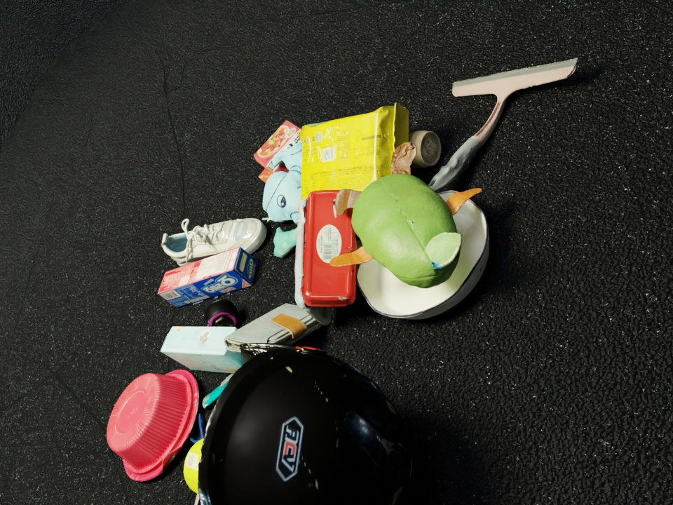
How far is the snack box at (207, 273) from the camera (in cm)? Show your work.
Opposite edges: (158, 294), (257, 262)
Physical size ≈ 19.6 cm
Size in pixels = √((257 − 158)² + (294 − 262)²) = 104 px
Focal length ≈ 640 px
Depth = focal length × physical size / size in pixels = 640 × 19.6 / 104 = 120.6 cm
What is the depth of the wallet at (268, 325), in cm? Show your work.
Opposite edges: (229, 350), (306, 308)
Physical size ≈ 13.3 cm
Size in pixels = √((306 − 229)² + (350 − 308)²) = 88 px
Depth = focal length × physical size / size in pixels = 640 × 13.3 / 88 = 96.7 cm
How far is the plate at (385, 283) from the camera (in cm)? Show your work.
Opposite edges: (366, 302), (488, 230)
Physical size ≈ 19.8 cm
Size in pixels = √((488 − 366)² + (302 − 230)²) = 142 px
Depth = focal length × physical size / size in pixels = 640 × 19.8 / 142 = 89.2 cm
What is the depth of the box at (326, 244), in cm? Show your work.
Opposite edges: (325, 190), (325, 325)
Physical size ≈ 20.5 cm
Size in pixels = 325 − 190 = 135 px
Depth = focal length × physical size / size in pixels = 640 × 20.5 / 135 = 97.2 cm
